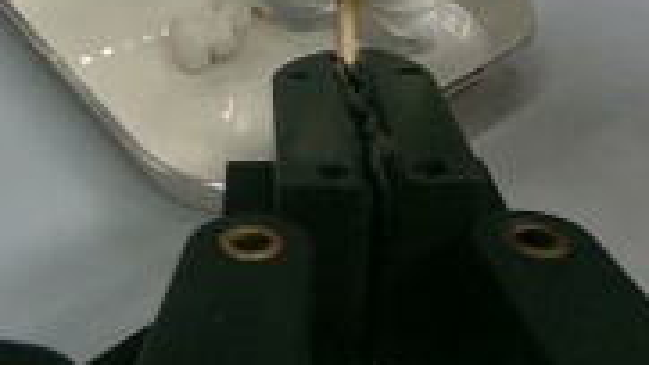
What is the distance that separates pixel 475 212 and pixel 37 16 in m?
0.193

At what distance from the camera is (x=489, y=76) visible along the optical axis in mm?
261

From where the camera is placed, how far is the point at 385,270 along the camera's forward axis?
81 millimetres

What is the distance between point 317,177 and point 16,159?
145 mm

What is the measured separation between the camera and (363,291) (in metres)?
0.082

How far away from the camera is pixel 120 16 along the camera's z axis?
24.0cm

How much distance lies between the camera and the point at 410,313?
0.269 ft

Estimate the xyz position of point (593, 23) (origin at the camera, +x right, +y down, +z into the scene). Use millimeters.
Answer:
(100, -60, 294)

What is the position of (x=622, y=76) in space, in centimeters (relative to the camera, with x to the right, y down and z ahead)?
(10.3, -3.7, 27.5)

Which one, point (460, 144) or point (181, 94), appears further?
point (181, 94)

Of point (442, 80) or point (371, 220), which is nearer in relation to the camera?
point (371, 220)

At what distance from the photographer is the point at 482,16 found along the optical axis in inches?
10.66

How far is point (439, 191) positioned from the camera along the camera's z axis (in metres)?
0.078

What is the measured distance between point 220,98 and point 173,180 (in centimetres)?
4.7

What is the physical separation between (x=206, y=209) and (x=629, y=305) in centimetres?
14.2

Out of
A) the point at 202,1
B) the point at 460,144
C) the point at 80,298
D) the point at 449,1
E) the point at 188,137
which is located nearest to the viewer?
the point at 460,144

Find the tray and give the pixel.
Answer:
(51,41)

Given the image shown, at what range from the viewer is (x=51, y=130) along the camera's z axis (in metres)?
0.209
